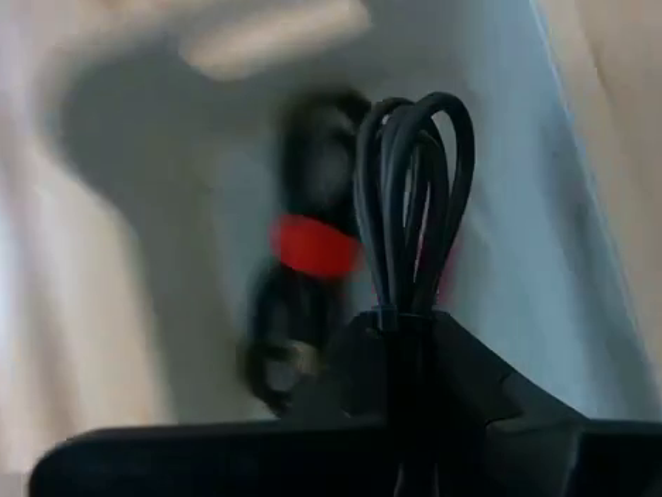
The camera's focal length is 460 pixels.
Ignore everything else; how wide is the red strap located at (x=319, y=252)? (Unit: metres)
0.022 metres
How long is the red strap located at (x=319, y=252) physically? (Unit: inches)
1.4 inches
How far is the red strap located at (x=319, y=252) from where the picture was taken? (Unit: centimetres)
18.4 centimetres
